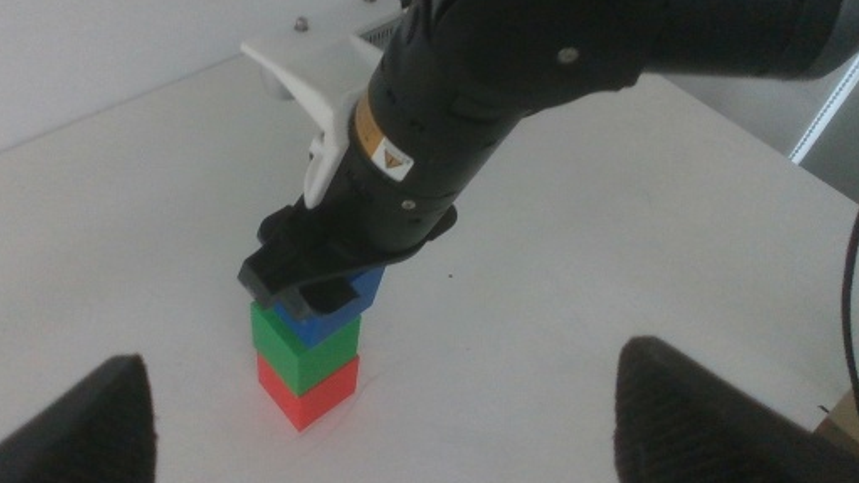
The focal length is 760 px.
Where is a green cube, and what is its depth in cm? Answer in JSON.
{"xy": [301, 364], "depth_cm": 46.3}
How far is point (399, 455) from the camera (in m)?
0.53
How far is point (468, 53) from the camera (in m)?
0.23
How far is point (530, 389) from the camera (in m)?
0.57
